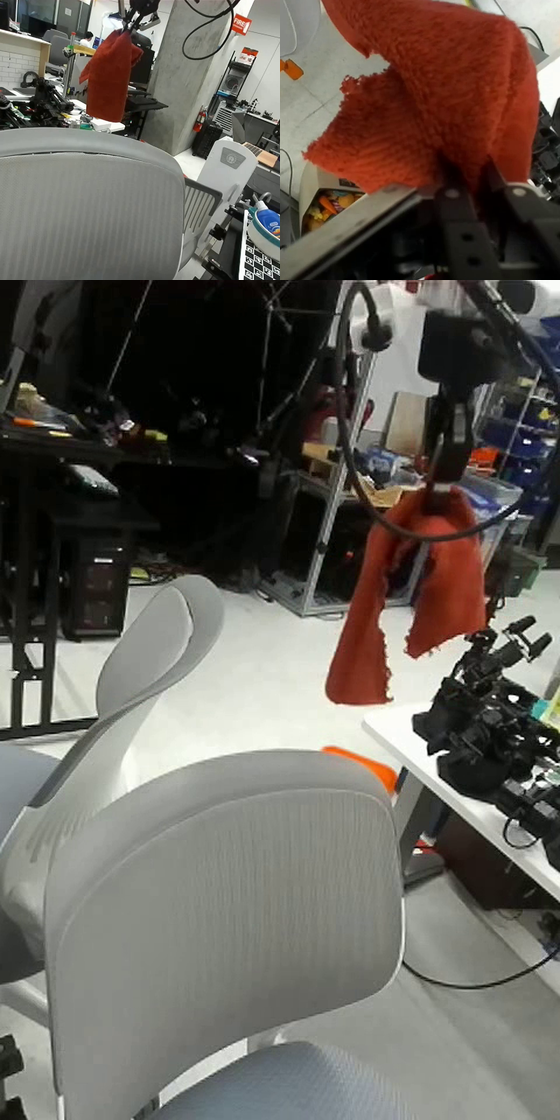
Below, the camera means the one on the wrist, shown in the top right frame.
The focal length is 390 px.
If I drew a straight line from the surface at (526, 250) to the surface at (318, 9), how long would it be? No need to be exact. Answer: 0.36m
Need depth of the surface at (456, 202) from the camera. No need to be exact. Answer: 0.12m
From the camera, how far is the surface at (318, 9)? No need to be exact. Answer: 0.40m
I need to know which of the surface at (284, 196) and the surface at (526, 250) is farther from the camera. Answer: The surface at (284, 196)
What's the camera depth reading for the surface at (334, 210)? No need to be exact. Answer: 1.39m
